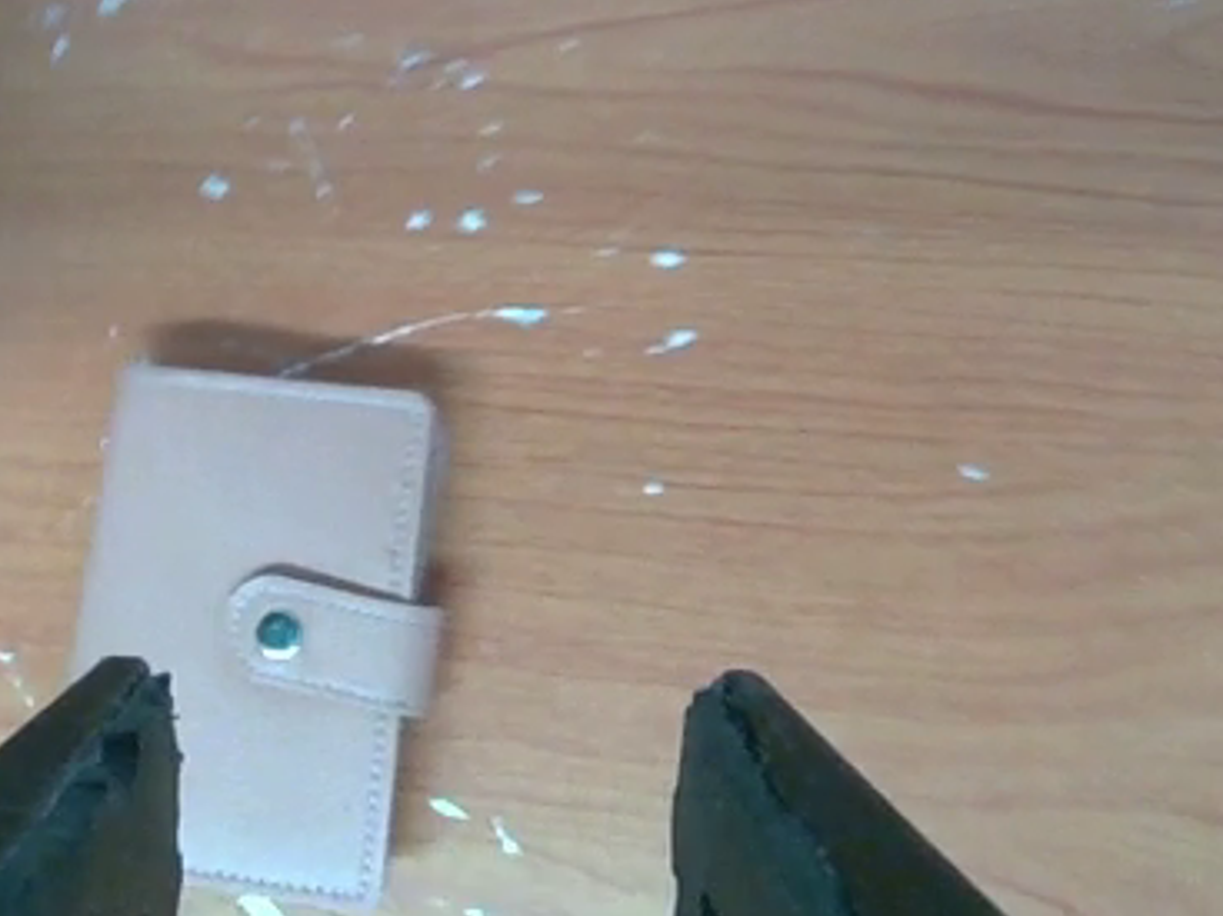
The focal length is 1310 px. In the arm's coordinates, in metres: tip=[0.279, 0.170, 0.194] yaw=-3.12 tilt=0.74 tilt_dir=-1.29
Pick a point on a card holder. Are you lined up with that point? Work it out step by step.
Card holder: pixel (264, 514)
Spot straight below the gripper: (660, 626)
Gap right in the image: about -0.080 m
Gap up in the image: about 0.025 m
Image right, in the arm's axes = (cos(yaw), sin(yaw)) = (cos(-3.12), sin(-3.12)) = (-1.000, -0.022)
Image up, in the arm's axes = (-sin(yaw), cos(yaw)) = (0.022, -1.000)
Move = gap right * image right + gap up * image up = -0.080 * (-1.000, -0.022) + 0.025 * (0.022, -1.000) = (0.081, -0.023) m
Target = tip + move = (0.279, 0.170) + (0.081, -0.023) = (0.360, 0.147) m
Distance to move = sqrt(0.081^2 + (-0.023)^2) = 0.084 m
Lined up (within 0.02 m)? 0.084 >= 0.02, so no
